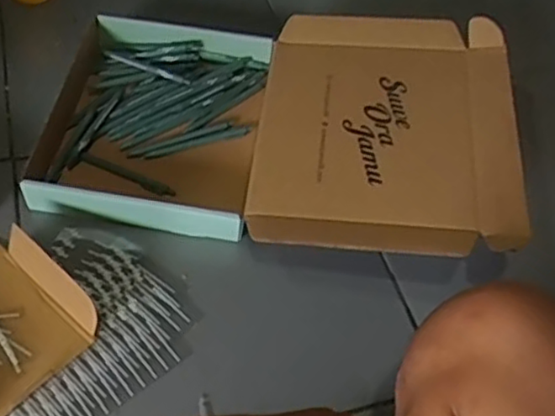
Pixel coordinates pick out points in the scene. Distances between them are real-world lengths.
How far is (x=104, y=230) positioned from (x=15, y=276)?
0.108m

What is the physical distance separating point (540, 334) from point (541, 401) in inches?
1.71

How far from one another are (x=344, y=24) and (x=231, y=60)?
16.2cm

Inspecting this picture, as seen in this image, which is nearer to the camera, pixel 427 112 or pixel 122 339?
pixel 122 339

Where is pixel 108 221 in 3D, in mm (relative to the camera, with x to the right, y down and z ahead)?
(-197, 16, 751)

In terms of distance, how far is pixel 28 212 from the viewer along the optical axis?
2.446 feet

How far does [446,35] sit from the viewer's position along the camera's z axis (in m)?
0.842

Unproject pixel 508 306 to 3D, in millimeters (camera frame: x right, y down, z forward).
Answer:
(157, 67, 452)

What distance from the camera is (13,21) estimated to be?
3.032 feet

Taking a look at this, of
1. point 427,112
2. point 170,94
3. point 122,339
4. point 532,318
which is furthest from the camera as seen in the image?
point 170,94

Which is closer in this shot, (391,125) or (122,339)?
(122,339)

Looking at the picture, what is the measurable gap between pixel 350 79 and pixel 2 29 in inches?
19.64

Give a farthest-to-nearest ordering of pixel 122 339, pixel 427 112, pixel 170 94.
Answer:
1. pixel 170 94
2. pixel 427 112
3. pixel 122 339

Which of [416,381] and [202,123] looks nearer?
[416,381]

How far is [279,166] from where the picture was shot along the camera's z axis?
0.740m

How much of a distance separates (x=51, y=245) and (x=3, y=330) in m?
0.113

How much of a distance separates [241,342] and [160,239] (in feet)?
0.492

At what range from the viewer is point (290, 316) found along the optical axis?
2.398 ft

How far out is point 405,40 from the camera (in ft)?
2.876

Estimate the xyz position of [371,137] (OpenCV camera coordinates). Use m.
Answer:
(0.110, -0.083, 0.774)

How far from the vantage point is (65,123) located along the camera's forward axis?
0.773 meters

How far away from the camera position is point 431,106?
0.773 metres

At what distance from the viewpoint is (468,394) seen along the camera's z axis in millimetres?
442
